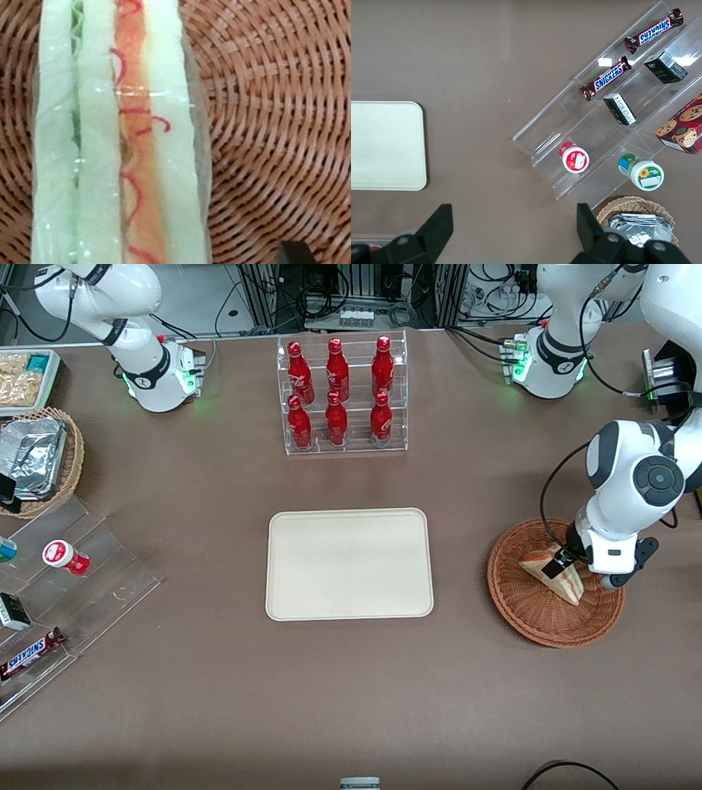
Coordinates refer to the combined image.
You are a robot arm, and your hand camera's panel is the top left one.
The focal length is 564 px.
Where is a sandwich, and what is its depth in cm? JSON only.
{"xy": [119, 148], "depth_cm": 16.8}
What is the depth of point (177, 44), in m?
0.188
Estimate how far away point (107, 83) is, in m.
0.179
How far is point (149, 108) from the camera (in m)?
0.175
